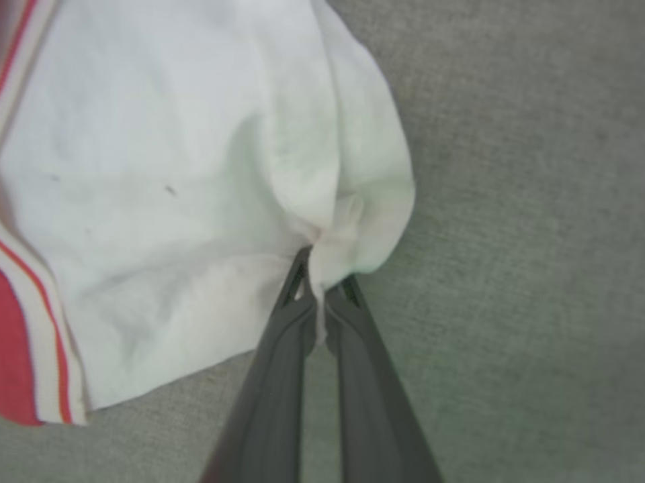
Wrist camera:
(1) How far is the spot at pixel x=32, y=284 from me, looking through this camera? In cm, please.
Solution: Roughly 10cm.
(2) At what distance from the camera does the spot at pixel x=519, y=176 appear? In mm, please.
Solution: About 89mm.
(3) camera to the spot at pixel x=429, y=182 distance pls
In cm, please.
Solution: About 9cm from the camera.
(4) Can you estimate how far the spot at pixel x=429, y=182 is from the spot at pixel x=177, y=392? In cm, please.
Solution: Approximately 10cm.
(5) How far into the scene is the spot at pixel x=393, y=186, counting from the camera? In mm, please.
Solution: Estimated at 89mm.
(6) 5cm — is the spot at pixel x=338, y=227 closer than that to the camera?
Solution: No.
